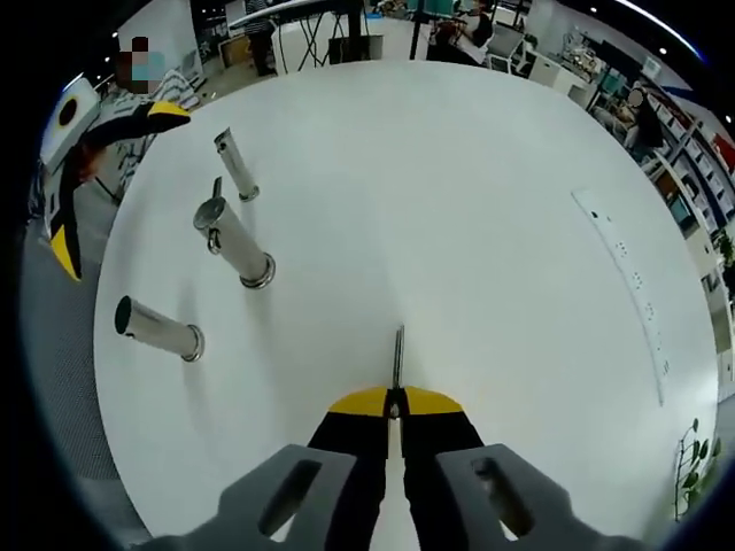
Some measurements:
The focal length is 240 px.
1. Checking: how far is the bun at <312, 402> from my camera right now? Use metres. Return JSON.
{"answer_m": null}
2. The table at <482, 208> — depth? Use metres. Return JSON.
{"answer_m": 0.179}
3. Note to self: check how much farther point <446, 256> is from the camera than point <454, 358>. Use metres. Return JSON.
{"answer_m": 0.027}
4. From this vantage point, how far off is point <206, 195>? Use metres. Return JSON.
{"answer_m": 0.176}
